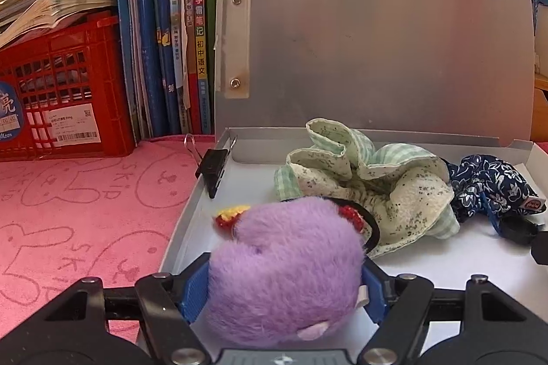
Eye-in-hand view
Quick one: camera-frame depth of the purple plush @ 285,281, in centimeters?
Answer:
Roughly 11.4 cm from the viewpoint.
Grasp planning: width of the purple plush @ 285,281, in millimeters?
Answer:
Just about 61 mm.
